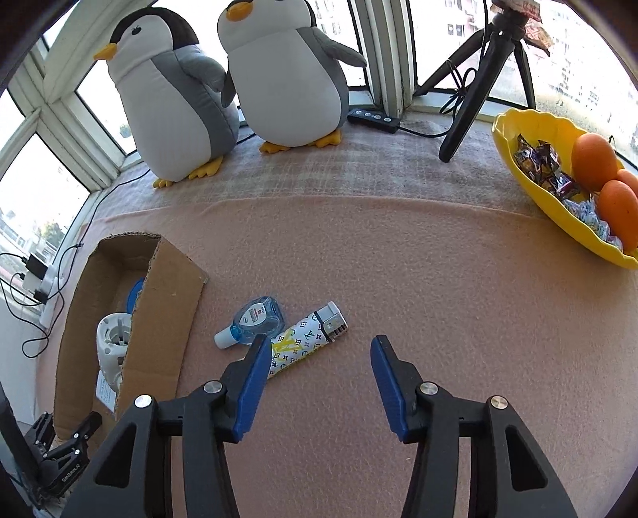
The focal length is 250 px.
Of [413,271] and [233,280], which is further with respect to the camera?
[233,280]

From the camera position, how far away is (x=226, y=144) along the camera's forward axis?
279 millimetres

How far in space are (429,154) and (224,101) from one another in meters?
0.254

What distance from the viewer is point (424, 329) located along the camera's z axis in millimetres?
148

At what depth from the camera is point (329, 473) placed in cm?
12.0

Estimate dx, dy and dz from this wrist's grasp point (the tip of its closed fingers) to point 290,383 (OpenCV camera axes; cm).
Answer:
(-2.1, 3.5, 2.4)

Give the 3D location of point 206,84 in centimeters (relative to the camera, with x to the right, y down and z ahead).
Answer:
(-14.0, -23.6, 20.8)

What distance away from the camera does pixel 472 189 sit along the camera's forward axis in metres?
0.189

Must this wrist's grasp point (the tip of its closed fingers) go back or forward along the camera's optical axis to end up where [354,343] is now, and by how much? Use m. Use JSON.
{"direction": "forward", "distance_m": 0.027}

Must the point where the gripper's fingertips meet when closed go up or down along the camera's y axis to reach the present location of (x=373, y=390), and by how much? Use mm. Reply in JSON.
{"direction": "down", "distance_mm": 35}

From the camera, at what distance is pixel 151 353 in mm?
140

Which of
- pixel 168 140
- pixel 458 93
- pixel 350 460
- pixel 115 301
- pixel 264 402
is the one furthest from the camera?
pixel 168 140

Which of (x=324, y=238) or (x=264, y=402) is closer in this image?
(x=264, y=402)

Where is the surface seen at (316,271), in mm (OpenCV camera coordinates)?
(-3, -4, 186)

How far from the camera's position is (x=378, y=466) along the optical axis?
0.116 meters

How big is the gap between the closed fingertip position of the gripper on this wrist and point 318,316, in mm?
32

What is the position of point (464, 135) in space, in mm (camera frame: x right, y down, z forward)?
(143, -140, 183)

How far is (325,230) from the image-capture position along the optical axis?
201mm

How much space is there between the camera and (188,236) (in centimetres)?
24.4

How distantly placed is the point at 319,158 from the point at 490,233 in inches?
7.49

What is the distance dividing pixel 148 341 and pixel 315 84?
10.59 inches

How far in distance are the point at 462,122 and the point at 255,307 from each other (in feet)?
0.815

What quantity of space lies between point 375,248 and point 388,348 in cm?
9.9

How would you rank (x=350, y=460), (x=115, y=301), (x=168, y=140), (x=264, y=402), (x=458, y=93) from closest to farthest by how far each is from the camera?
(x=350, y=460) → (x=264, y=402) → (x=458, y=93) → (x=115, y=301) → (x=168, y=140)

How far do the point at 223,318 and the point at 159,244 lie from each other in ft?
0.256

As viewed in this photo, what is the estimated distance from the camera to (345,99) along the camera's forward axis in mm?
222

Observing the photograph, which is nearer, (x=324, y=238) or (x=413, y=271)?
(x=413, y=271)
